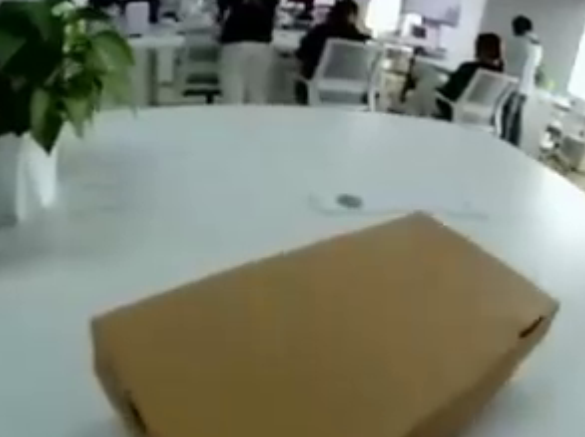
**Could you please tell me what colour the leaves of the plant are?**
The leaves of the plant are green.

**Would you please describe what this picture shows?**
A closed cardboard box rests on a large table near a potted plant, with people and office chairs in the blurry background.

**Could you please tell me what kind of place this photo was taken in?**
An office

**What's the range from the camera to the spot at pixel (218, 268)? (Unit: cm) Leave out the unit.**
43.1

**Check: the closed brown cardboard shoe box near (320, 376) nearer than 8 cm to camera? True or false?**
false

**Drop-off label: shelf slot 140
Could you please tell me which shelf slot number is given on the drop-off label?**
Slot 140

